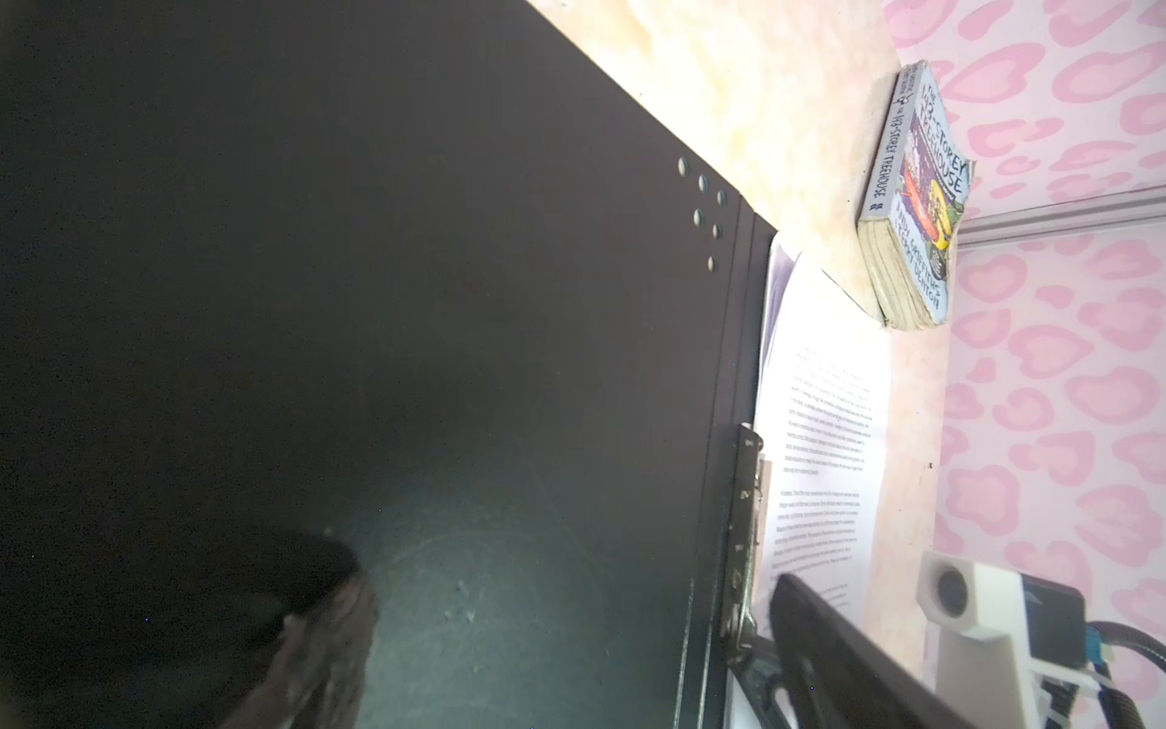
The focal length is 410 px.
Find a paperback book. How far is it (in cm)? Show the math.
Pixel: (915, 201)
Edge pixels: (891, 326), (935, 80)
Size in pixels = √((935 - 891)² + (326 - 80)²) = 250 px
Real size ≈ 23.0 cm
Distance from the camera = focal length · real size / size in pixels = 410 · 23.0 / 250 = 37.7 cm
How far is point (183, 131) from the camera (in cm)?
7.5
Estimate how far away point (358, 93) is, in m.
0.093
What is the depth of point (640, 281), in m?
0.156
